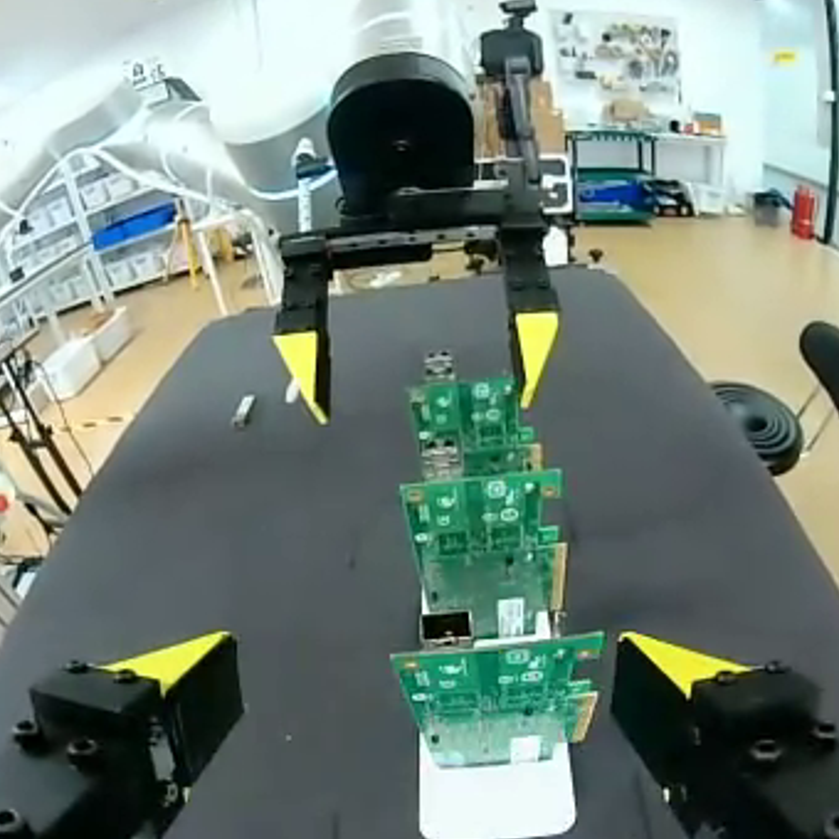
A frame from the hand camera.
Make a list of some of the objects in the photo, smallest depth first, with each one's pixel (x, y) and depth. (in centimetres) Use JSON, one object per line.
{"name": "green circuit board", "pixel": [516, 702], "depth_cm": 17.2}
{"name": "green circuit board", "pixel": [482, 546], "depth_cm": 23.1}
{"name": "green circuit board", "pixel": [460, 428], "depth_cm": 28.1}
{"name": "white storage bin", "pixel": [70, 368], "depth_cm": 250.2}
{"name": "red fire extinguisher", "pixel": [805, 201], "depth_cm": 298.2}

